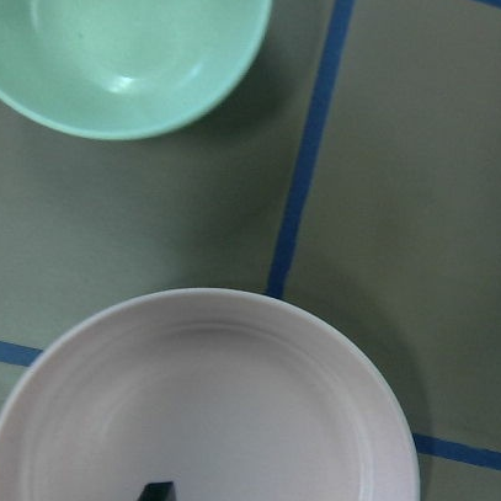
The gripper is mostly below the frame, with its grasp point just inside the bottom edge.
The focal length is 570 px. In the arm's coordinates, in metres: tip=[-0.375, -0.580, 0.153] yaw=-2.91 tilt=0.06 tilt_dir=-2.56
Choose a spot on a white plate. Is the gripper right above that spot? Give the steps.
White plate: at (223, 393)
Where the gripper would land: (309, 370)
Gap right in the picture ≈ -0.047 m
Gap up in the picture ≈ -0.013 m
Picture right, in the arm's axes = (cos(yaw), sin(yaw)) = (cos(-2.91), sin(-2.91)) = (-0.973, -0.230)
Picture up, in the arm's axes = (-sin(yaw), cos(yaw)) = (0.230, -0.973)
Move = gap right × picture right + gap up × picture up = -0.047 × (-0.973, -0.230) + (-0.013) × (0.230, -0.973) = (0.043, 0.023) m
New position = tip + move = (-0.375, -0.580) + (0.043, 0.023) = (-0.332, -0.557) m
Distance to move = √(0.043² + 0.023²) = 0.049 m
Lined up (within 0.02 m)? 0.049 ≥ 0.02, so no
